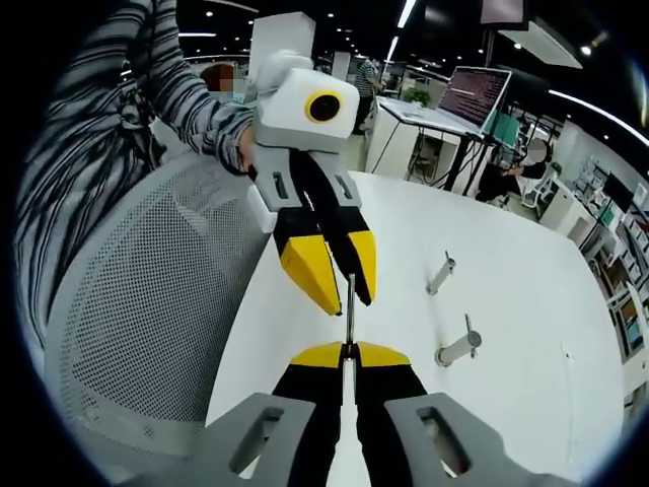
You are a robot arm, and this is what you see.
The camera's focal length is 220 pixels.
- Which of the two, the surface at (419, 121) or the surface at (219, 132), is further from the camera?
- For the surface at (419, 121) versus the surface at (219, 132), the deeper object is the surface at (419, 121).
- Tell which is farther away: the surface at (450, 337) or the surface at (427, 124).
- From the camera's viewpoint, the farther of the surface at (450, 337) and the surface at (427, 124) is the surface at (427, 124).
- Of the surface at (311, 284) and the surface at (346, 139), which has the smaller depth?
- Between the surface at (311, 284) and the surface at (346, 139), the lens is nearest to the surface at (311, 284).
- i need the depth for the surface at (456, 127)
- By my estimate, the surface at (456, 127) is 447 mm from the camera.
